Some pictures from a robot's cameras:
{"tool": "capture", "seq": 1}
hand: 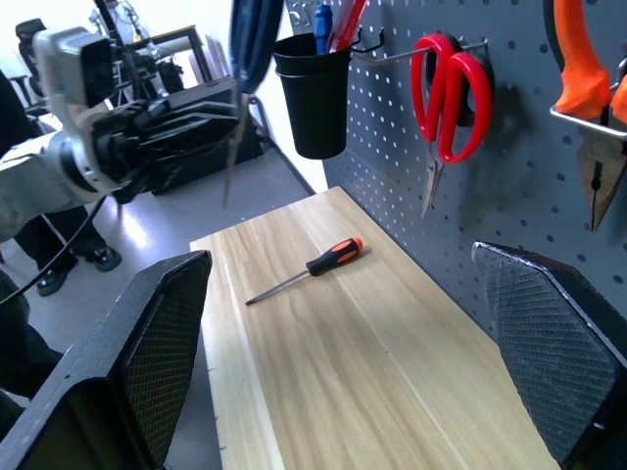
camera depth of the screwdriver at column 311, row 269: 0.523 metres
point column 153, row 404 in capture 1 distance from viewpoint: 0.066 metres
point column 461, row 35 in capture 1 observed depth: 0.261 metres
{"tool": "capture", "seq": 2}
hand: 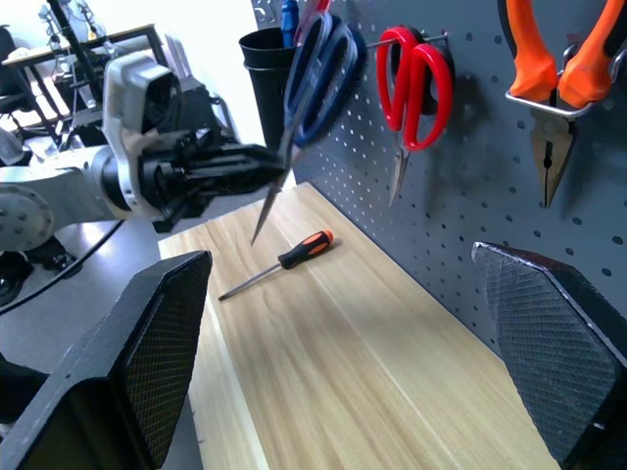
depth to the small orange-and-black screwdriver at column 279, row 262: 0.549 metres
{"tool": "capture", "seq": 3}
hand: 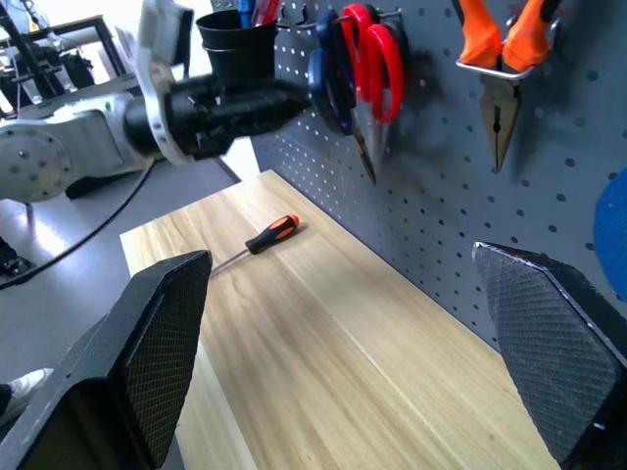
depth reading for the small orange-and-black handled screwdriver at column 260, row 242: 0.539 metres
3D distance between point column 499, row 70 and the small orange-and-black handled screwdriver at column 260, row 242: 0.388 metres
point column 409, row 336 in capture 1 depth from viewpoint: 0.410 metres
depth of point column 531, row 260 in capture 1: 0.080 metres
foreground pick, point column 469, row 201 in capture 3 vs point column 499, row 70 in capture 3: point column 499, row 70 in capture 3
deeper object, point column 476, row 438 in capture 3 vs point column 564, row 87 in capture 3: point column 476, row 438 in capture 3
